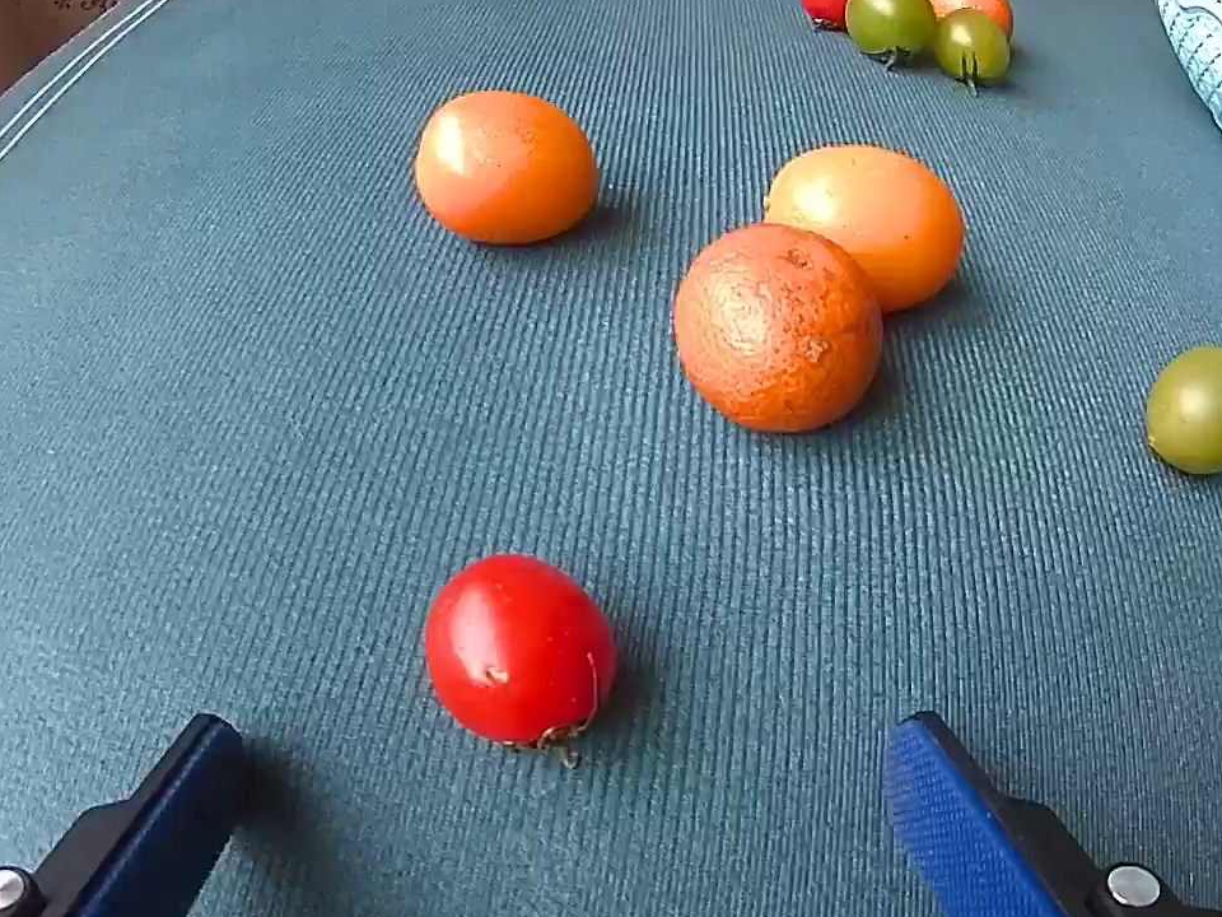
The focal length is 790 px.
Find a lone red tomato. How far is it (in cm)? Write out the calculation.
Location: (521, 647)
Endpoints: (446, 583), (589, 725)
Span in pixels = √((589 - 446)² + (725 - 583)²) = 202 px
Actual span ≈ 2.8 cm
Depth = focal length · actual span / span in pixels = 790 · 2.8 / 202 = 11.0 cm
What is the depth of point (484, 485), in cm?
14.3
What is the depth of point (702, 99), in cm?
22.2
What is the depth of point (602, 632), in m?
0.110
